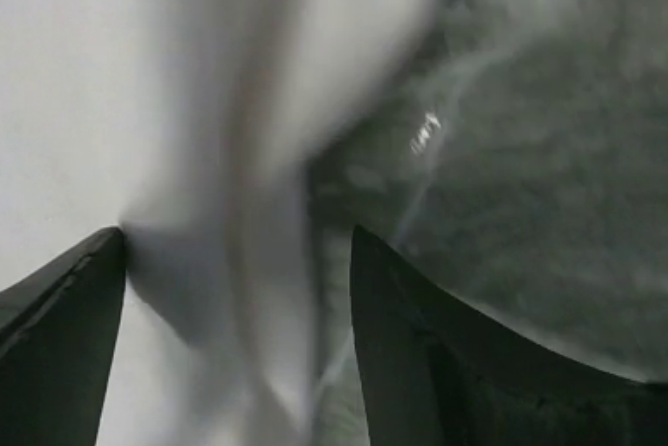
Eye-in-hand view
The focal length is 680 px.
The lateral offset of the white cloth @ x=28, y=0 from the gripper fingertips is 0.051m left.
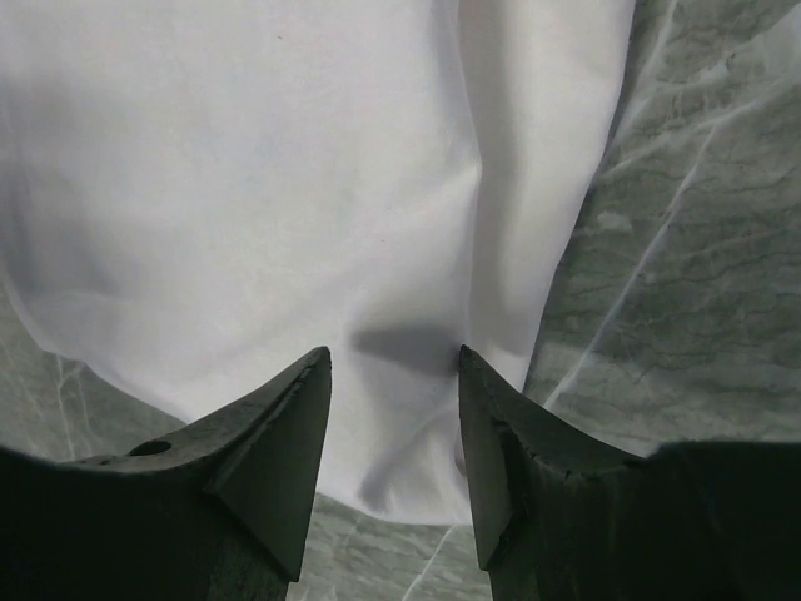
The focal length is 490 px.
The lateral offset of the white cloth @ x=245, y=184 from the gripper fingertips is 0.056m left.
